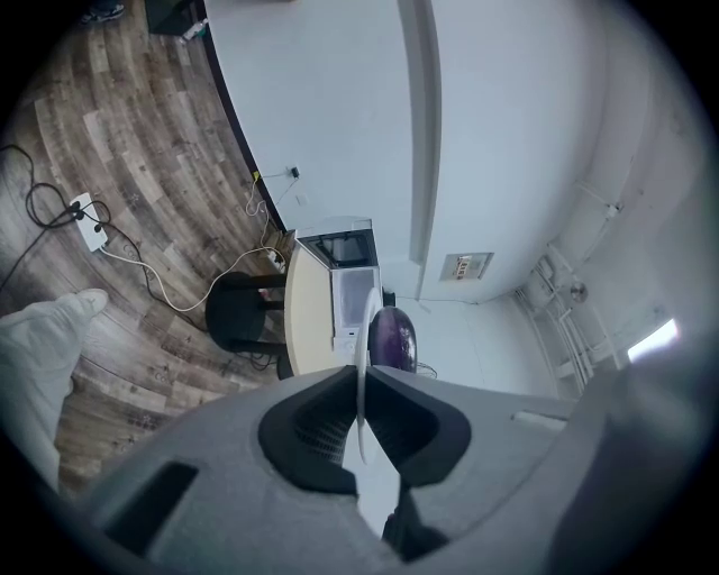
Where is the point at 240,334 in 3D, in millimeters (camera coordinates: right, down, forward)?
(-851, 359, 1048)

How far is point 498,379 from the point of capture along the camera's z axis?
1.518 metres

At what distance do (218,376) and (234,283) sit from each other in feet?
2.043

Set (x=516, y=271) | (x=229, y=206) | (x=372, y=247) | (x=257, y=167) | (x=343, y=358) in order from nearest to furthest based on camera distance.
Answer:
1. (x=372, y=247)
2. (x=343, y=358)
3. (x=229, y=206)
4. (x=257, y=167)
5. (x=516, y=271)

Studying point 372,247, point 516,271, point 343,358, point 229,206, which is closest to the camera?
point 372,247

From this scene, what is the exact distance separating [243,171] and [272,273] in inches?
35.80

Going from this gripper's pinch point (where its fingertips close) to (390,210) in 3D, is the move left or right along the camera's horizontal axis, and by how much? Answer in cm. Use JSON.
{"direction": "right", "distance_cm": 26.2}

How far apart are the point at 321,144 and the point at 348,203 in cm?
52.5

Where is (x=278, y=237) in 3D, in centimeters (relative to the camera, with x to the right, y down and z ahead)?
(-78.4, -45.1, 151.0)

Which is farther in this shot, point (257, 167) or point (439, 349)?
point (439, 349)

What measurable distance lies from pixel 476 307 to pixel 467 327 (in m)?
0.366

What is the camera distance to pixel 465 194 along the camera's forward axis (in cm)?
109.0

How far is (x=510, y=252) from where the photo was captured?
4.786ft

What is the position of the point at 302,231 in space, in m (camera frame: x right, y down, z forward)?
(-0.177, -0.163, 0.501)

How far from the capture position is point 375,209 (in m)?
1.412

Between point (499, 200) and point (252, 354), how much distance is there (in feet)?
7.703

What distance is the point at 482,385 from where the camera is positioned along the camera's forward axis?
152.6 cm

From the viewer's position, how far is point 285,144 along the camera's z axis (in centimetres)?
99.9

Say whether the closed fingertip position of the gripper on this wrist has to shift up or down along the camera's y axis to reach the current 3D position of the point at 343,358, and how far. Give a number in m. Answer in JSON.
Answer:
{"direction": "down", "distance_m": 0.322}

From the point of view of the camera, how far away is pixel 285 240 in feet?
4.975

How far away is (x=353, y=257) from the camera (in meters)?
0.724

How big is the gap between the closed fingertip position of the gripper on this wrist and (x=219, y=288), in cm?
121.7

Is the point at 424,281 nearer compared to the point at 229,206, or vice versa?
the point at 229,206

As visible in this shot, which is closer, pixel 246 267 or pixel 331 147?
pixel 331 147

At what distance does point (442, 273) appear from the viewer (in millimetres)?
1829

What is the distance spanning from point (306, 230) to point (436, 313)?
2.162m

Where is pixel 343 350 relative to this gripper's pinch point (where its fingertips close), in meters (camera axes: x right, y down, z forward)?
(-0.089, 0.279, 0.697)
